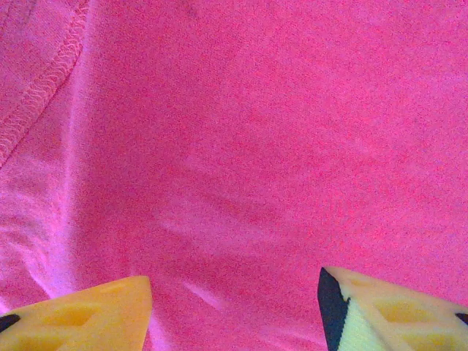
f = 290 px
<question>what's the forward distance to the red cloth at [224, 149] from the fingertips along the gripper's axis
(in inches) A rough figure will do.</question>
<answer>2 inches.</answer>
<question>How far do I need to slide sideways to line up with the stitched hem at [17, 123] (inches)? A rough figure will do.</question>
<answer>3 inches left.</answer>
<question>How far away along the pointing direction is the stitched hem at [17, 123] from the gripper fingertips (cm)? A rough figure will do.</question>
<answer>4 centimeters.</answer>
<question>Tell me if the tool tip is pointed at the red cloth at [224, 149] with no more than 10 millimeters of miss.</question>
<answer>Nope.</answer>
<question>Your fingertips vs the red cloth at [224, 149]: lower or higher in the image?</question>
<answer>Lower.</answer>
